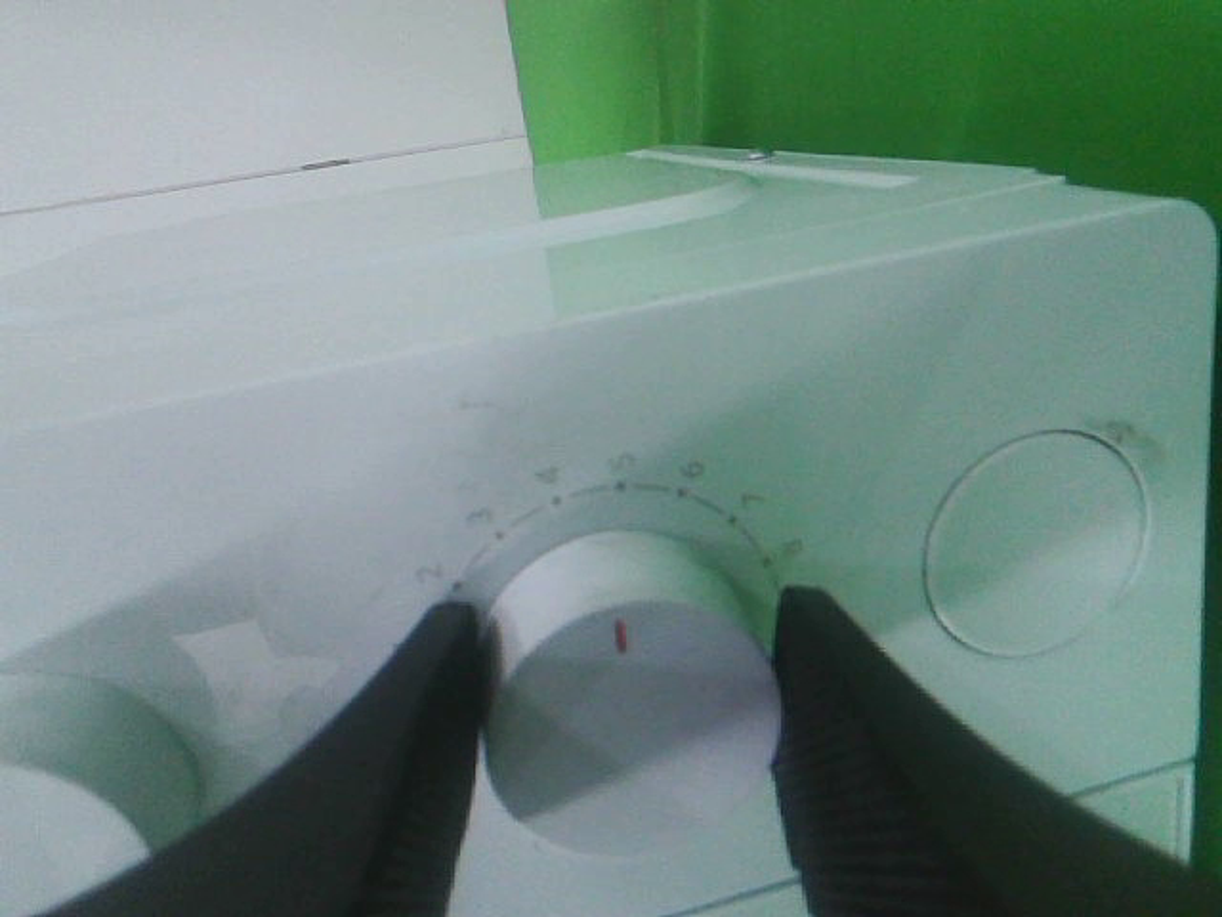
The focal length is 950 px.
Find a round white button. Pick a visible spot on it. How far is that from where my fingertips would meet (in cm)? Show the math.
Where the fingertips would meet: pixel (613, 671), depth ≈ 12.0 cm
Round white button: pixel (1037, 539), depth ≈ 13.5 cm
Forward = object depth - fingertip depth = 13.5 - 12.0 = 1.5 cm
Right of the fingertips ≈ 6.0 cm
Down from the fingertips ≈ -1.5 cm
Distance = sqrt(forward^2 + right^2 + down^2) = sqrt(1.5^2 + 6.0^2 + (-1.5)^2) = 6.4 cm
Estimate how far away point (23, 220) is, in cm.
73.6
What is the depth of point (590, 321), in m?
0.11
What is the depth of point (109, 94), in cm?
71.4
